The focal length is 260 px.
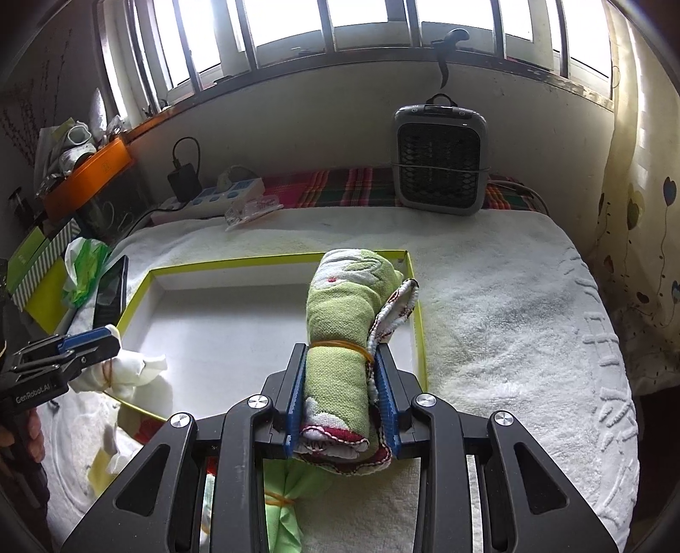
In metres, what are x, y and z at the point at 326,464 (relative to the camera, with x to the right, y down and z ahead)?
(-0.005, 0.072, 0.088)

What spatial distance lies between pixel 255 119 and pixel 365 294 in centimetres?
44.1

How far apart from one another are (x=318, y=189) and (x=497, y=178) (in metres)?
0.309

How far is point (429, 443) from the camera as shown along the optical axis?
0.196 ft

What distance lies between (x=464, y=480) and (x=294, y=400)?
0.189 ft

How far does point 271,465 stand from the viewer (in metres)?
0.121

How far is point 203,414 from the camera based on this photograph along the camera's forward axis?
0.161 meters

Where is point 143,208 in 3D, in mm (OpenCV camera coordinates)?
(-516, -205, 531)

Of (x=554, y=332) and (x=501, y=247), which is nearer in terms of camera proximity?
(x=554, y=332)

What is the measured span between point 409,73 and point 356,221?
0.267m

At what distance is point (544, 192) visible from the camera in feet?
1.167

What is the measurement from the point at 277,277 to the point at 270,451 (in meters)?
0.181

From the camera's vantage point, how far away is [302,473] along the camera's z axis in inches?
4.68

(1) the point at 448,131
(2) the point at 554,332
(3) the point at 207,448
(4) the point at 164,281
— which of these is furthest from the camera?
(4) the point at 164,281

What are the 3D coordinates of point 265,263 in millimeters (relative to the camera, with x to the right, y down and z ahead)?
(-63, -19, 224)

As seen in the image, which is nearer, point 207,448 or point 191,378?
point 207,448

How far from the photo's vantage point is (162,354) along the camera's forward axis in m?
0.202

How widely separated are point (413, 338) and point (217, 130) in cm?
50.8

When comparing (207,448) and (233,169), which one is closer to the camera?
(207,448)

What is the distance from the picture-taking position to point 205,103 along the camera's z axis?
14.54 inches

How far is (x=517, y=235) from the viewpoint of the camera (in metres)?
0.240

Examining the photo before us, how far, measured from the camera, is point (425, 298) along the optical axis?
208 millimetres

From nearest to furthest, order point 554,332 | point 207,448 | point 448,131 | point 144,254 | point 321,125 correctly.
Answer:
point 207,448 → point 554,332 → point 448,131 → point 144,254 → point 321,125
